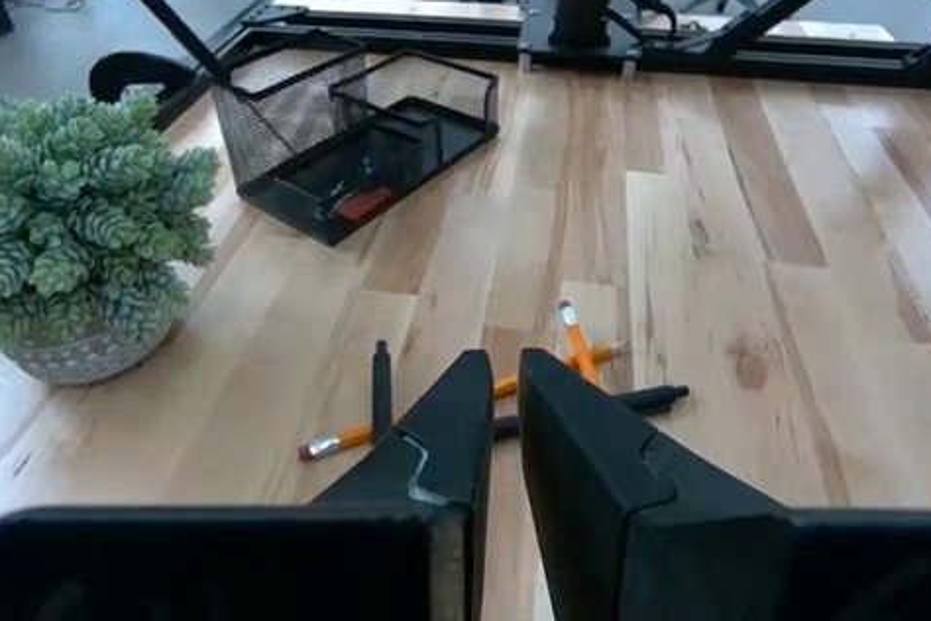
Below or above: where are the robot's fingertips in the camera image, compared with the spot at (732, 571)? Above
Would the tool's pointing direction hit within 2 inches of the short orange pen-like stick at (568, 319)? No
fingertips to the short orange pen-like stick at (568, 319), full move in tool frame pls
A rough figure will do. Right 5 centimetres / down 10 centimetres / forward 25 centimetres
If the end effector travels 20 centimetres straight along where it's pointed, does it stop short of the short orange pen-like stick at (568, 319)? Yes
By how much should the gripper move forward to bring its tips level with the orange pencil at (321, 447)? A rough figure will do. 17 centimetres
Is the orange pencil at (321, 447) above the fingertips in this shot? No
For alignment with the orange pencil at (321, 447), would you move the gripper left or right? Left
